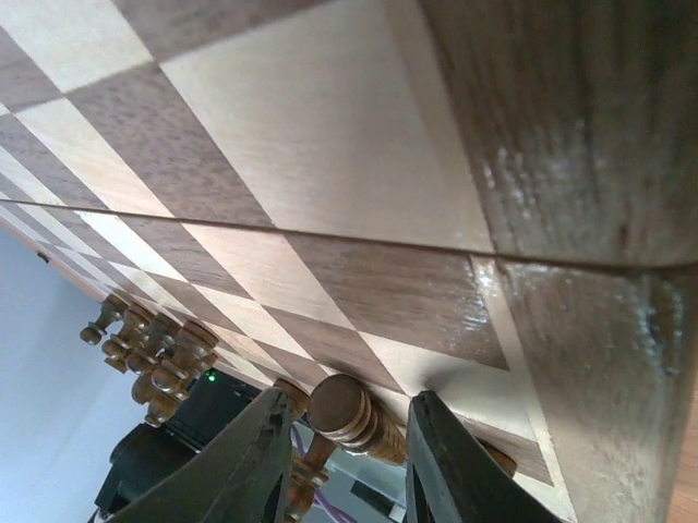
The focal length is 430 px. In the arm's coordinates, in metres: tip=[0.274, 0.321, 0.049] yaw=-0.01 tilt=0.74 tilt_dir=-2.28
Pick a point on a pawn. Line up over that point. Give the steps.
Pawn: pixel (112, 311)
Where the gripper would land: (375, 369)
Gap right in the image ≈ -0.152 m
Gap up in the image ≈ -0.112 m (measured parallel to the ground, though from here the point appears above the landing spot)
Image right, in the arm's axes = (cos(yaw), sin(yaw)) = (cos(-0.01), sin(-0.01)) = (1.000, -0.010)
Image up, in the arm's axes = (-sin(yaw), cos(yaw)) = (0.010, 1.000)
Move = gap right × image right + gap up × image up = -0.152 × (1.000, -0.010) + (-0.112) × (0.010, 1.000) = (-0.153, -0.110) m
New position = tip + move = (0.274, 0.321) + (-0.153, -0.110) = (0.121, 0.211) m
Length of the move = √((-0.153)² + (-0.110)²) = 0.188 m
Lined up to begin with (within 0.02 m)? 0.188 ≥ 0.02, so no
